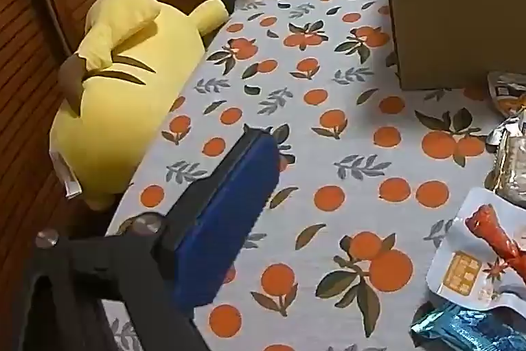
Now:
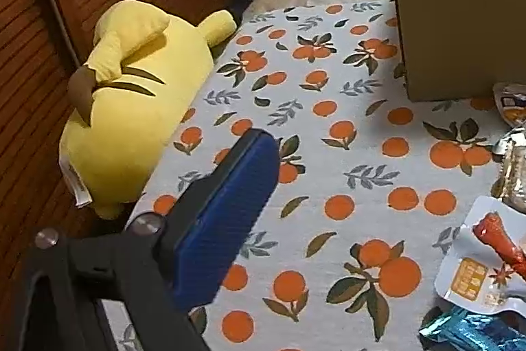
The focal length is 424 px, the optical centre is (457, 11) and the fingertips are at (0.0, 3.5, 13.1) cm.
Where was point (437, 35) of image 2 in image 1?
[428, 20]
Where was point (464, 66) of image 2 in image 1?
[458, 54]
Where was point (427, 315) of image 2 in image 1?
[419, 311]
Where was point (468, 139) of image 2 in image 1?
[461, 129]
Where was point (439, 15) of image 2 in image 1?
out of view
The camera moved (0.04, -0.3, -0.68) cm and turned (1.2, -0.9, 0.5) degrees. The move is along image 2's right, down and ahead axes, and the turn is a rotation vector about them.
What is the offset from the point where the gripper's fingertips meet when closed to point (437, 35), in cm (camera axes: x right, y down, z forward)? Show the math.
In image 1: (428, 20)
Lens distortion: small
With the camera's turn undone = (428, 20) rotated by (-1.2, 0.9, -0.5) degrees = (435, 29)
Shift in y = 29 - 35 = -6 px, too small to triangulate
Depth ~ 31.6 cm
Right of the camera = (x - centre x) * depth / focal length = (437 - 457) * 31.6 / 424 = -1.5 cm
Down from the camera = (y - centre y) * depth / focal length = (35 - 11) * 31.6 / 424 = 1.8 cm
Offset = (right, down, depth) - fingertips = (-1.5, 1.8, 31.6) - (0.0, 3.5, 13.1) = (-1.5, -1.7, 18.5) cm
Between the fingers? no
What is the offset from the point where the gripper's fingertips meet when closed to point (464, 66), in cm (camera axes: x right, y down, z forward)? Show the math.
In image 1: (458, 54)
Lens distortion: small
With the camera's turn undone = (458, 54) rotated by (-1.2, 0.9, -0.5) degrees = (465, 63)
Shift in y = 63 - 66 = -3 px, too small to triangulate
Depth ~ 33.1 cm
Right of the camera = (x - centre x) * depth / focal length = (464 - 457) * 33.1 / 424 = 0.5 cm
Down from the camera = (y - centre y) * depth / focal length = (66 - 11) * 33.1 / 424 = 4.3 cm
Offset = (right, down, depth) - fingertips = (0.5, 4.3, 33.1) - (0.0, 3.5, 13.1) = (0.5, 0.8, 20.0) cm
Between the fingers? no
